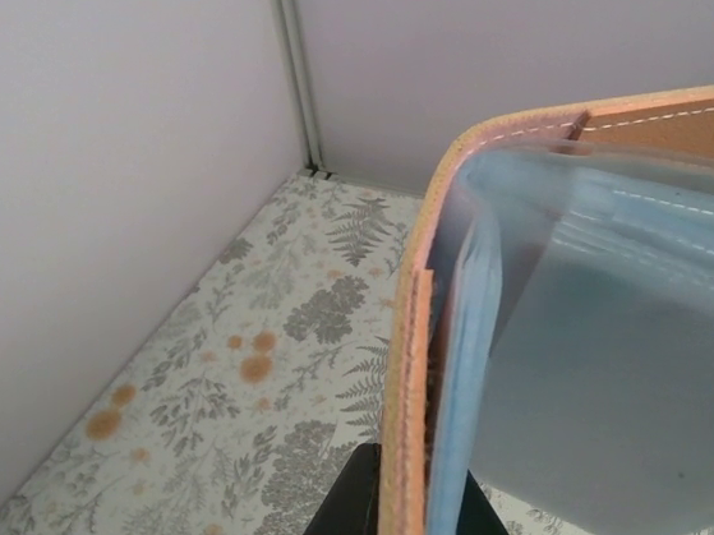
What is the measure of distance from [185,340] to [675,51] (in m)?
0.713

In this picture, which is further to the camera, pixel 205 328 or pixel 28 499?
pixel 205 328

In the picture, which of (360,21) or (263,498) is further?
(360,21)

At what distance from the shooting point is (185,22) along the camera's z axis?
675 mm

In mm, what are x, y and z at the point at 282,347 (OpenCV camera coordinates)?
(-92, 101, 702)

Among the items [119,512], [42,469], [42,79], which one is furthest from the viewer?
[42,469]

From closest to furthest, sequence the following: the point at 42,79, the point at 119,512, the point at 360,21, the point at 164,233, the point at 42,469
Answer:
1. the point at 42,79
2. the point at 119,512
3. the point at 42,469
4. the point at 164,233
5. the point at 360,21

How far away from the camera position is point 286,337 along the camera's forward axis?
0.713m

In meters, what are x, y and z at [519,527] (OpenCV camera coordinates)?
(0.155, 0.248, 0.511)

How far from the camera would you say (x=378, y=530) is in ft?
0.210

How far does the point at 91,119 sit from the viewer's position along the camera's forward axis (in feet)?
1.931

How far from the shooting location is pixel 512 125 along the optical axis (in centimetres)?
7.2

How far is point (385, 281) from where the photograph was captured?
76.1 cm

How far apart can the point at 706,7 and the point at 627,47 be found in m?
0.093

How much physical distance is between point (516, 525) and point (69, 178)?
56.1 cm

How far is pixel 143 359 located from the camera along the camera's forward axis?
0.714 metres

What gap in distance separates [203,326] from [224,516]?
26.3cm

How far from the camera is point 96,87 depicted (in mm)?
586

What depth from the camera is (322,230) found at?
0.853m

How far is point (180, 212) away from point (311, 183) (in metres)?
0.264

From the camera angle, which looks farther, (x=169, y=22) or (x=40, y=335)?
(x=169, y=22)

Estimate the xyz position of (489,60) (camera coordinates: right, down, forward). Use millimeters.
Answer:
(186, -288, 762)

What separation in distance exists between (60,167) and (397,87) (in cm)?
48.7
